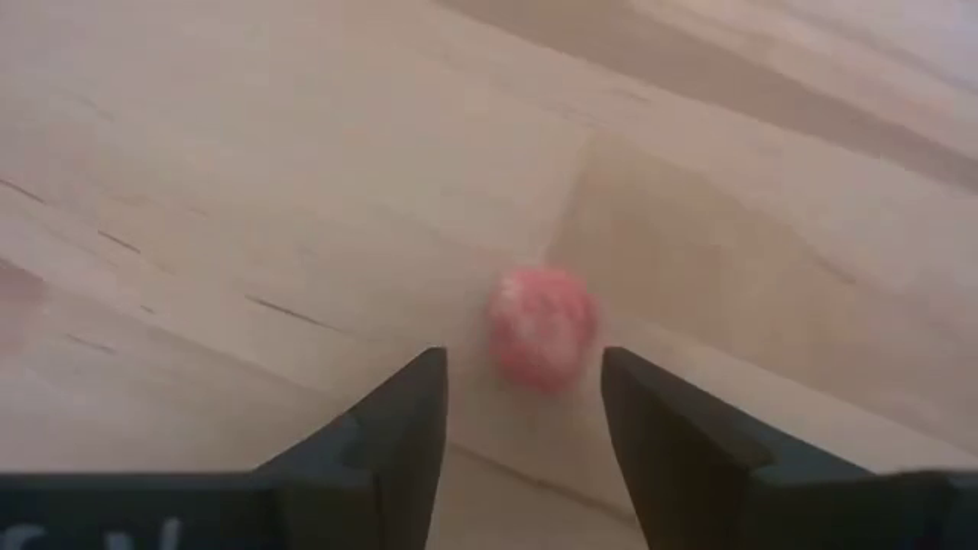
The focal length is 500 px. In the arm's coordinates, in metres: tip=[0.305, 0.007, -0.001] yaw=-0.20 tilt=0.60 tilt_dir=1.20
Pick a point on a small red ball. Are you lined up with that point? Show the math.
Small red ball: at (543, 324)
Going straight down, the gripper lands at: (521, 364)
Error right in the image: about 0.005 m
Error up in the image: about 0.009 m
Image right, in the arm's axes = (cos(yaw), sin(yaw)) = (cos(-0.20), sin(-0.20)) = (0.980, -0.199)
Image up, in the arm's axes = (-sin(yaw), cos(yaw)) = (0.199, 0.980)
Move = error right * image right + error up * image up = 0.005 * (0.980, -0.199) + 0.009 * (0.199, 0.980) = (0.007, 0.008) m
New position = tip + move = (0.305, 0.007) + (0.007, 0.008) = (0.312, 0.015) m
Length of the move = sqrt(0.007^2 + 0.008^2) = 0.011 m
Lined up (within 0.02 m)? 0.011 < 0.02, so yes
